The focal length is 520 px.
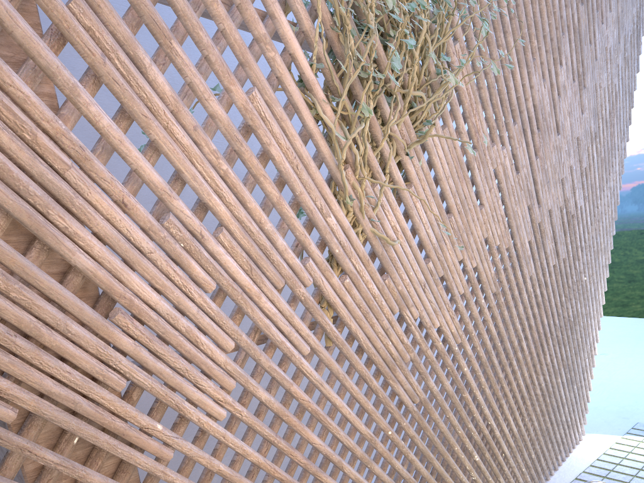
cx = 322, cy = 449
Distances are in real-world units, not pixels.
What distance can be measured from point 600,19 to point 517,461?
261 cm

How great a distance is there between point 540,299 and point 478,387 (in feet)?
2.59

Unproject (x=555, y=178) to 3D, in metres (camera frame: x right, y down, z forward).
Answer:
(1.32, -1.53, 2.92)

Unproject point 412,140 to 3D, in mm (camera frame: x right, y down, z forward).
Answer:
(305, -1045, 1750)

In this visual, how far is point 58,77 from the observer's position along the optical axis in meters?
0.88

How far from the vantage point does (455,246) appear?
7.02ft

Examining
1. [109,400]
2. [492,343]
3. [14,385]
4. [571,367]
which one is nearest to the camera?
[14,385]

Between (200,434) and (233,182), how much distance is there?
61 cm

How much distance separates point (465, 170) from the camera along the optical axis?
2070mm

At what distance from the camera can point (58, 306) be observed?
3.32 feet

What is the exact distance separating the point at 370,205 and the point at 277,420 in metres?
0.74

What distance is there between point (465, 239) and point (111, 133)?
5.28ft

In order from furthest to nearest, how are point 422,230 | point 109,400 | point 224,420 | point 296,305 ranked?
point 224,420, point 422,230, point 296,305, point 109,400

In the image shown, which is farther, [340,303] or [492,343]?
[492,343]

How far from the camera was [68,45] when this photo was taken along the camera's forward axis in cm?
215

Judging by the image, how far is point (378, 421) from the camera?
194cm

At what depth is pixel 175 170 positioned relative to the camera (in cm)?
117

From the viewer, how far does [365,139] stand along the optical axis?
150cm

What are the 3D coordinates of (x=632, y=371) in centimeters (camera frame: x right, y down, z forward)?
(418, -104, 696)

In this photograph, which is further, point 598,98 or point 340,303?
point 598,98

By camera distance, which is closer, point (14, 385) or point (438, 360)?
point (14, 385)

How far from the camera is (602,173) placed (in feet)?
12.1

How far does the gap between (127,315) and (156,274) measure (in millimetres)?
110
